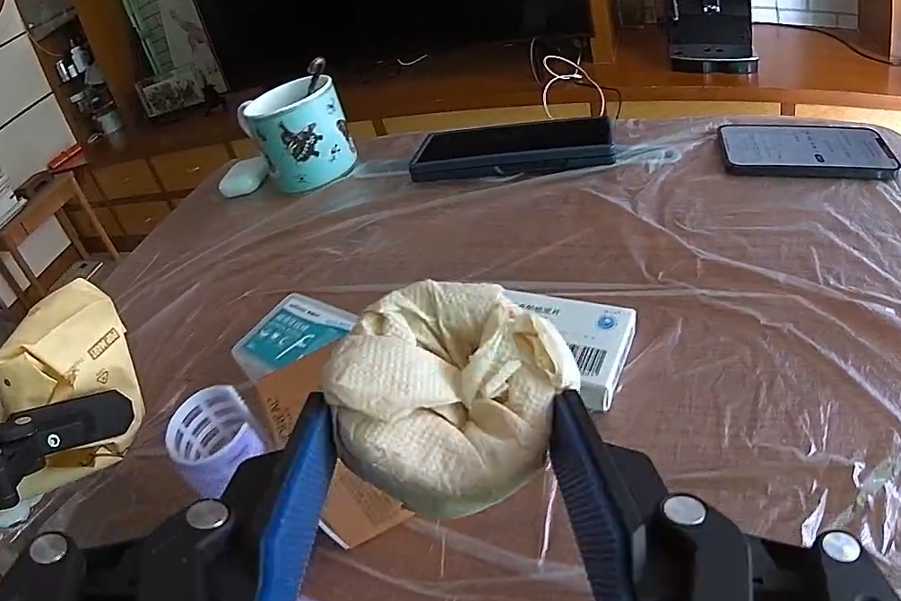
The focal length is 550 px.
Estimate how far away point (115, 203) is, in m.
2.158
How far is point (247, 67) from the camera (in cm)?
167.3
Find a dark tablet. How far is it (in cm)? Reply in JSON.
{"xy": [514, 149], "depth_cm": 40.3}
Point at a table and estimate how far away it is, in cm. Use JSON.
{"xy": [787, 301], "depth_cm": 24.7}
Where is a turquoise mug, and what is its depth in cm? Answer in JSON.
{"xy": [303, 135], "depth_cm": 44.2}
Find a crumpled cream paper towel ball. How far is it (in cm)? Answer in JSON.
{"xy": [451, 391], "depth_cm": 11.4}
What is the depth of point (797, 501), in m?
0.170
